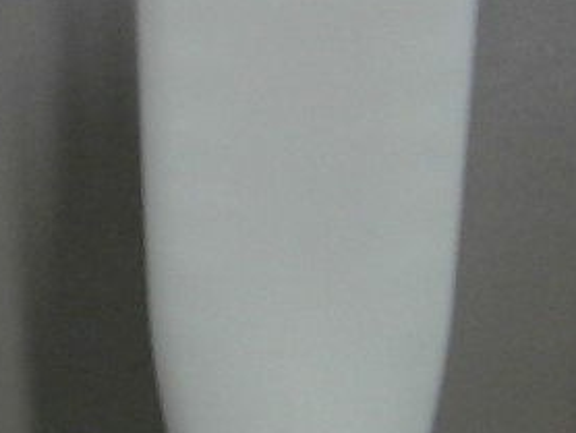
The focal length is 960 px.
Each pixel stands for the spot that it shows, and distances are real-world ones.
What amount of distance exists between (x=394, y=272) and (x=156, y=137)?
1.28 inches

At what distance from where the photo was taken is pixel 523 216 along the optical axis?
0.856ft

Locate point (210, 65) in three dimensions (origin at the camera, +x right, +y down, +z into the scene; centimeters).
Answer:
(-0.9, -1.7, 10.9)

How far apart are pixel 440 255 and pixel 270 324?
0.077ft

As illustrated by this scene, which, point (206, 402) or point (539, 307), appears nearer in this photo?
point (206, 402)

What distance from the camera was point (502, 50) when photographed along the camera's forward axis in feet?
0.834

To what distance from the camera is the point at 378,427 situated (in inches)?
4.58

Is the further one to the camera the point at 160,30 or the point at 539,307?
the point at 539,307

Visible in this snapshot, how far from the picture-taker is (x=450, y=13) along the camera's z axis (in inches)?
4.47

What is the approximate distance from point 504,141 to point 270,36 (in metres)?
0.163

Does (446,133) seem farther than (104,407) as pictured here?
No

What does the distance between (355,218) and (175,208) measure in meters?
0.021

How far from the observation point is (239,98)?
0.108m

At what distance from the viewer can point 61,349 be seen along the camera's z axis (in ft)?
0.846

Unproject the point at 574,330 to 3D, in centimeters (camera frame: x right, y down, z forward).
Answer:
(7.6, 3.0, 26.6)

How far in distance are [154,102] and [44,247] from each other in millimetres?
149

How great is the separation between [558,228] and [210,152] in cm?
17.2

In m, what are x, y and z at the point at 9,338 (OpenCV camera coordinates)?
(-0.076, 0.033, 0.257)

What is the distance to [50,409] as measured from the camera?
26.0 centimetres

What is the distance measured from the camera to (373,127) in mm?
110

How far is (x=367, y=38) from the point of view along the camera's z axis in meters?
0.108
